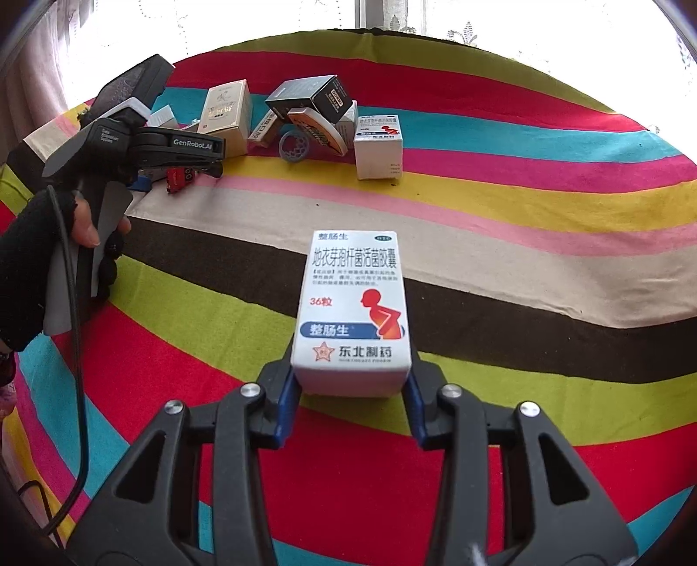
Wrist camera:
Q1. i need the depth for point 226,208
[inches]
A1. 8.1 in

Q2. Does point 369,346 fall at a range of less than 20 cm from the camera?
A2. yes

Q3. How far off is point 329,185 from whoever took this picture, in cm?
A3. 22.3 cm

